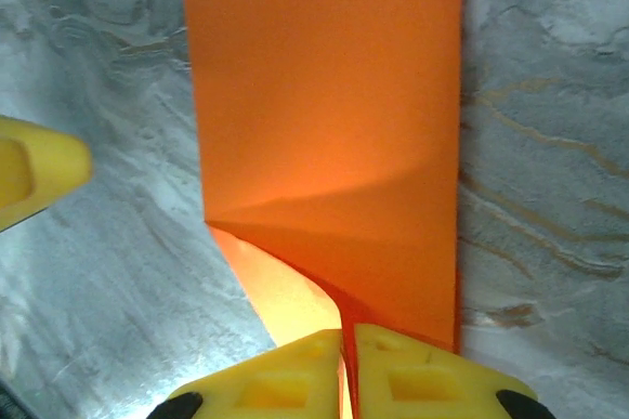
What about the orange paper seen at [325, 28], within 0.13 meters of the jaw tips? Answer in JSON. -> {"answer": true}
